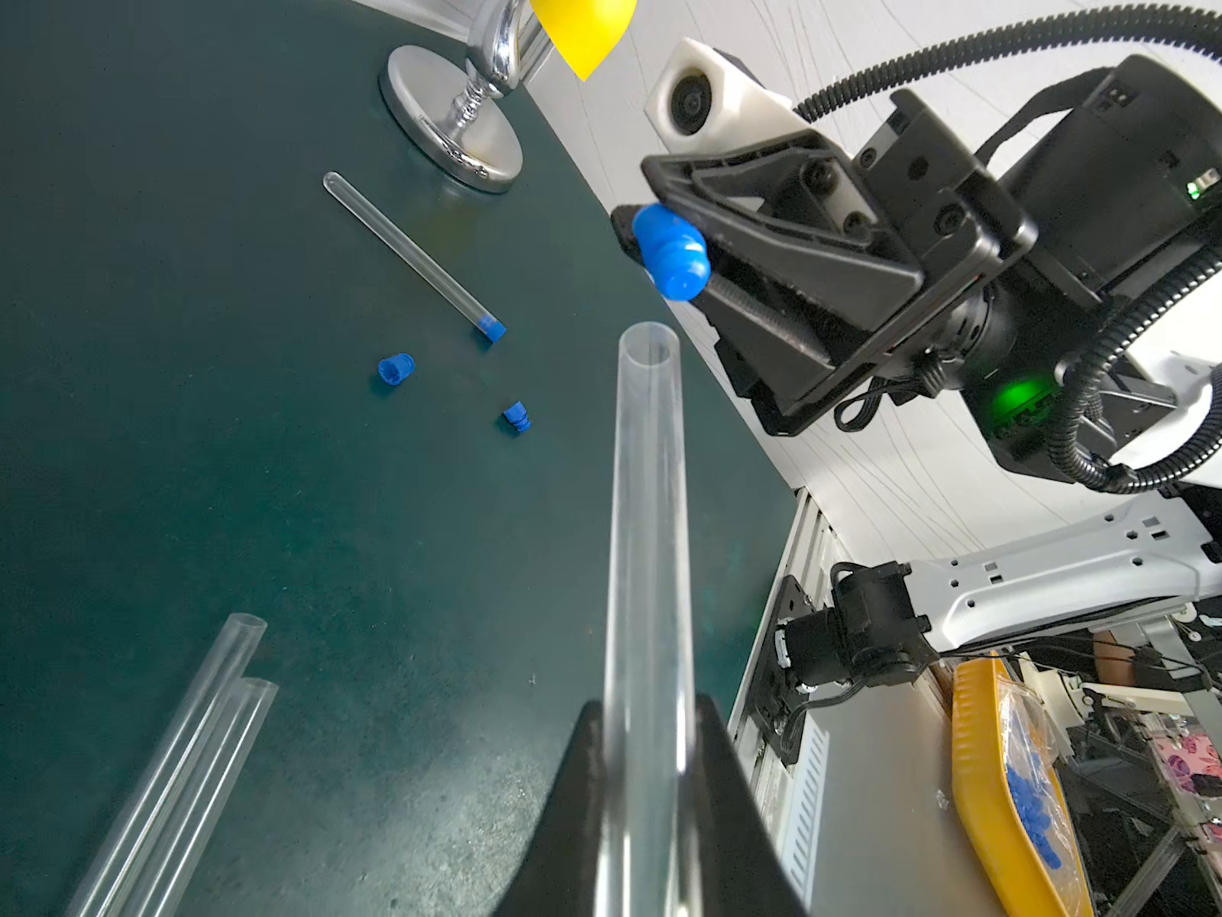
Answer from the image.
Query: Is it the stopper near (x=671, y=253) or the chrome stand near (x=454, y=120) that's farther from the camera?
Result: The chrome stand is further.
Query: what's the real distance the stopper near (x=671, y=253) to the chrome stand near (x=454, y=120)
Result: I get 490 millimetres.
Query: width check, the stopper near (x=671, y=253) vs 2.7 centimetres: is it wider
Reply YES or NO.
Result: NO
